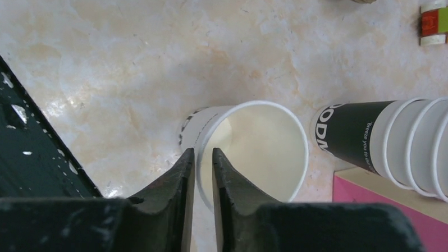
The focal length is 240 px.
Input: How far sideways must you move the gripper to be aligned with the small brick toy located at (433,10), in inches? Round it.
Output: Roughly 13 in right.
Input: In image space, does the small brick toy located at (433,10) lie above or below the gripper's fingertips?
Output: In the picture, the small brick toy located at (433,10) is above the gripper's fingertips.
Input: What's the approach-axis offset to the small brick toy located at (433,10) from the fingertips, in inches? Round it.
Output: Still 10 in.
